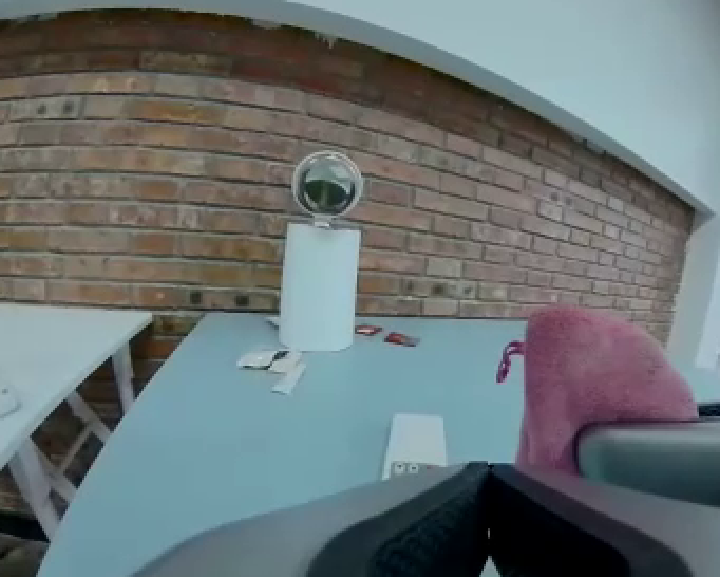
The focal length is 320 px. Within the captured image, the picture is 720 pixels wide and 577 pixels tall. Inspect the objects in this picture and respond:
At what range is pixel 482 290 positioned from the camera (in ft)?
2.938

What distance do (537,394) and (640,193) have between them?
1448 millimetres

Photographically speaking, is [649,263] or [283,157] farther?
[649,263]

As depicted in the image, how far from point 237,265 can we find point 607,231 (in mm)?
1228

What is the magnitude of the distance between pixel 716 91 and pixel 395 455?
7.014 feet

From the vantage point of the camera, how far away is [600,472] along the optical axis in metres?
0.072

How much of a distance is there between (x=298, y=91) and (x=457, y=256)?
0.579m

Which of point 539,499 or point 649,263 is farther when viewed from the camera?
point 649,263

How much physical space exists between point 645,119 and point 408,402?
1.235 metres

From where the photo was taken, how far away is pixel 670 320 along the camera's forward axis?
1154mm

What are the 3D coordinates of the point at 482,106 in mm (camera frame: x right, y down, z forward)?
(311, -527, 796)

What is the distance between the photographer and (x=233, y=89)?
0.699m

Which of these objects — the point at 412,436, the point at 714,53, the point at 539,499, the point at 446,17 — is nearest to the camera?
the point at 539,499

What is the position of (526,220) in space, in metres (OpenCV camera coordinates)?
(0.502, -0.221, 0.884)

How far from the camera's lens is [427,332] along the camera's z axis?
0.734 metres

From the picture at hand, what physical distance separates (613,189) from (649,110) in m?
0.335

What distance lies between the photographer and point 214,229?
748 mm

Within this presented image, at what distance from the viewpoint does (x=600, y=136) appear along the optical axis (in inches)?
29.78

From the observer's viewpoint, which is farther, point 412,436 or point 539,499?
point 412,436

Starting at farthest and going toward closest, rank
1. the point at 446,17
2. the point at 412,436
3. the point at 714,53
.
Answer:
the point at 714,53 > the point at 446,17 > the point at 412,436

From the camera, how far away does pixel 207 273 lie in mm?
761

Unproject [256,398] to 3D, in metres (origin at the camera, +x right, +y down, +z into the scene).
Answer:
(-0.134, 0.134, 0.408)

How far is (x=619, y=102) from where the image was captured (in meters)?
0.720
